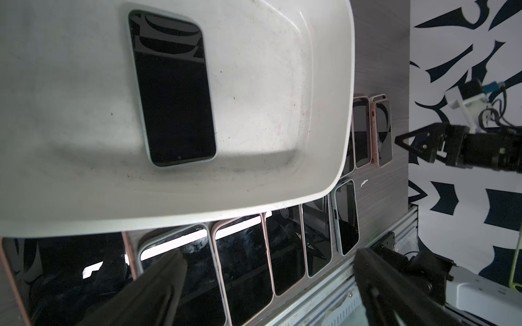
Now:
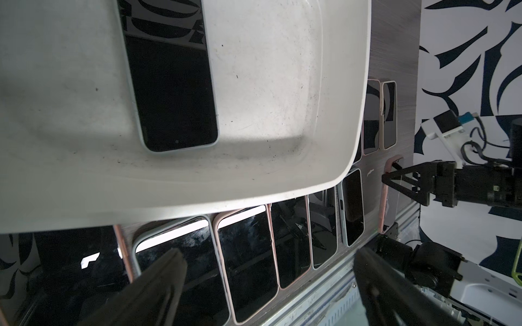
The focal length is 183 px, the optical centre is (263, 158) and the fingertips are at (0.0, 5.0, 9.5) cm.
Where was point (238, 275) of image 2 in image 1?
[235, 285]
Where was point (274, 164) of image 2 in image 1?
[268, 176]
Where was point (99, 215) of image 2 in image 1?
[110, 221]
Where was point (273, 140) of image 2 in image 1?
[267, 154]
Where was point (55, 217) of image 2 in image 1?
[71, 223]
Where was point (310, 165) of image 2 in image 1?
[302, 177]
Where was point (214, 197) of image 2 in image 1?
[212, 206]
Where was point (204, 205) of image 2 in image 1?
[203, 214]
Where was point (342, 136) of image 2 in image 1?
[332, 147]
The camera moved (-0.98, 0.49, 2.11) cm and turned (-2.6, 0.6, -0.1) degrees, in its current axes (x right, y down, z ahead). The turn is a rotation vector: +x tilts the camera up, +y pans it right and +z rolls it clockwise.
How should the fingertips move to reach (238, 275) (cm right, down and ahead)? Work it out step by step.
Match in image 1: (235, 285)
Lens distortion: small
With the camera's turn undone = (235, 285) rotated by (2.6, -0.6, 0.1) degrees = (234, 273)
Shift in x = 234 - 238 = -4 px, too small to triangulate
Estimated depth ≈ 24.2 cm
Right of the camera ≈ -3.3 cm
Down from the camera ≈ 14.6 cm
From the fingertips = (right, down, depth) - fingertips = (-3.3, 14.6, 24.2) - (0.0, 5.0, 9.5) = (-3.3, 9.6, 14.7) cm
If I closed now, would that point be between the fingertips? no
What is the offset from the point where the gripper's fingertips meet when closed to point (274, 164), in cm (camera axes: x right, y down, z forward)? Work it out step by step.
Match in image 1: (268, 176)
Lens distortion: small
With the camera's turn undone = (268, 176) rotated by (2.6, -0.6, 0.1) degrees = (266, 168)
Shift in x = 266 - 274 = -8 px, too small to triangulate
Estimated depth ≈ 25.2 cm
Right of the camera = (x - centre x) × depth / focal length = (274 - 263) × 25.2 / 183 = 1.5 cm
Down from the camera = (y - centre y) × depth / focal length = (164 - 158) × 25.2 / 183 = 0.8 cm
From the fingertips = (right, down, depth) - fingertips = (1.5, 0.8, 25.2) - (0.0, 5.0, 9.5) = (1.5, -4.2, 15.7) cm
If I closed now, would that point be between the fingertips? no
